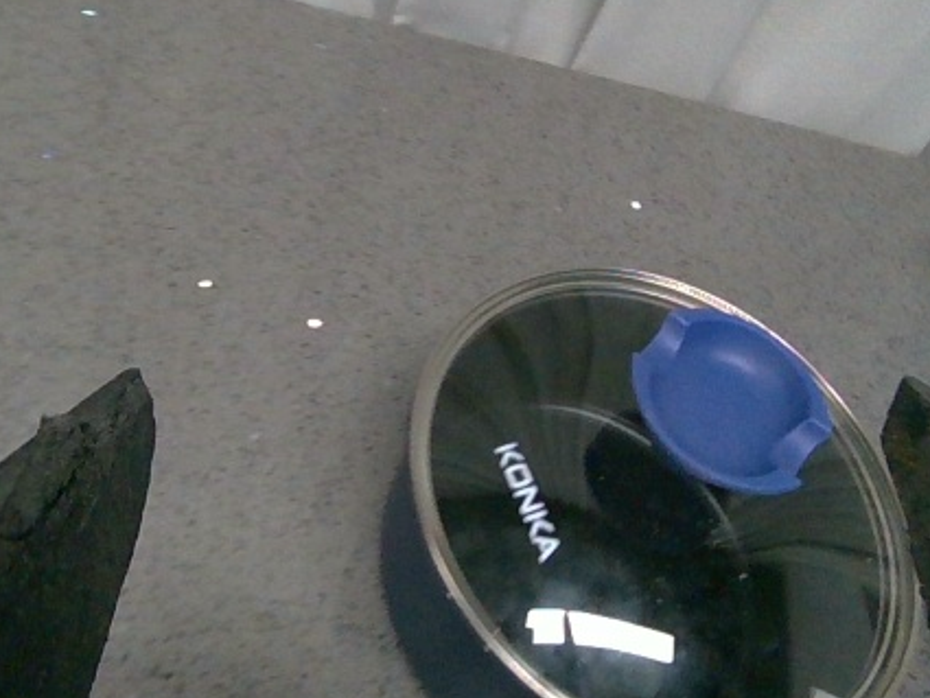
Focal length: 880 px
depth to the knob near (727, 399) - 26 centimeters.
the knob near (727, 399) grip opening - 6 centimeters.
